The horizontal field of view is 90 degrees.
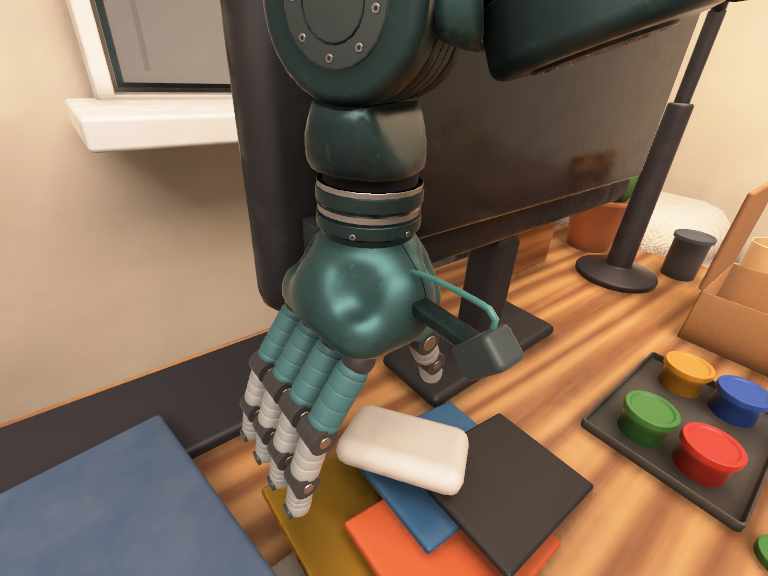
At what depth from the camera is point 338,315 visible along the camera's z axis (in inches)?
8.01

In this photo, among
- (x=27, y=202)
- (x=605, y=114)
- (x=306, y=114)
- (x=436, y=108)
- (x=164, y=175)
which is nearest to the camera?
(x=306, y=114)

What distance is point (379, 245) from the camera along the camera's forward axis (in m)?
0.202

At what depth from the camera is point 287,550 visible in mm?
338

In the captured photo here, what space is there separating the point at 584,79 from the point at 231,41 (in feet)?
1.123

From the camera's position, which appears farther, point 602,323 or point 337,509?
point 602,323

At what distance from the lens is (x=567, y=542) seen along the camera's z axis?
354mm

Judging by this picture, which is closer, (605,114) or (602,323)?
(605,114)

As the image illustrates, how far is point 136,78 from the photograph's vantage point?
0.746 meters

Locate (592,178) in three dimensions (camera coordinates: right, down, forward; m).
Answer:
(0.267, -0.140, 0.493)

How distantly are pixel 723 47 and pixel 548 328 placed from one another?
1234 millimetres

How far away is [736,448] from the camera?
0.403 meters

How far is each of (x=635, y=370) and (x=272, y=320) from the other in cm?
105.6

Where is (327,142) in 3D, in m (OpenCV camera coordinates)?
(-0.025, -0.064, 0.169)

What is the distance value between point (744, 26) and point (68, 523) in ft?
5.929

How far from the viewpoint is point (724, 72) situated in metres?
1.183

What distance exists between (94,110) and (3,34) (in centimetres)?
29.2

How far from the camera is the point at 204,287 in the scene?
1.106 metres

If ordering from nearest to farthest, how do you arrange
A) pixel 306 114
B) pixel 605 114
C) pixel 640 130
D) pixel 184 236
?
pixel 306 114, pixel 605 114, pixel 640 130, pixel 184 236

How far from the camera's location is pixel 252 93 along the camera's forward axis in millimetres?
227

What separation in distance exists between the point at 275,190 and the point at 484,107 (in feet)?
0.606

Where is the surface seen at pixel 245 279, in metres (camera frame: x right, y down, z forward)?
(-0.423, -0.026, 1.177)

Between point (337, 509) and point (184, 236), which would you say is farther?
point (184, 236)
